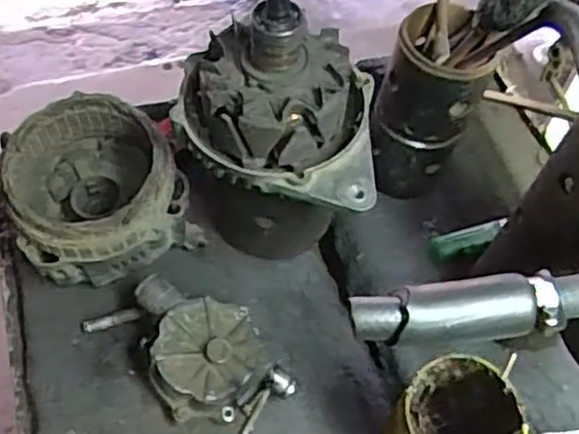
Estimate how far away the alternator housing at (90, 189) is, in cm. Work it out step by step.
Edges: (53, 101), (123, 278)
Actual size ≈ 15.8 cm
Apparent size = sqrt((123 - 53)^2 + (278 - 101)^2) = 190 px
Focal length ≈ 690 px
Distance = focal length * actual size / apparent size = 690 * 15.8 / 190 = 57.4 cm
